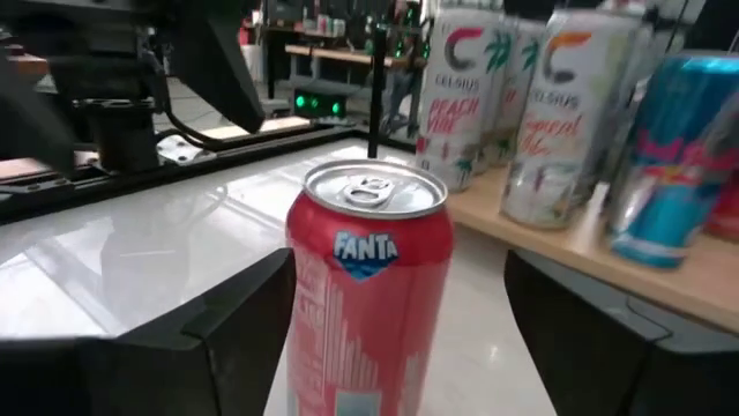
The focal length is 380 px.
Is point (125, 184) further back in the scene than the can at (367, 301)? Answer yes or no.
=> yes
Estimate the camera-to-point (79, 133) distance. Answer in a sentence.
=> Looking through the camera, point (79, 133) is about 385 millimeters away.
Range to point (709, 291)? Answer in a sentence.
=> Relative to the camera, point (709, 291) sits at a depth of 237 millimeters.
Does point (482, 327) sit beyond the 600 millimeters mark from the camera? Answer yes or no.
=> no
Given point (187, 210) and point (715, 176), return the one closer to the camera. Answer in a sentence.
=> Of point (187, 210) and point (715, 176), nearest the camera position is point (715, 176).
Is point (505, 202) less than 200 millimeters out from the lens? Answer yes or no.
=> no
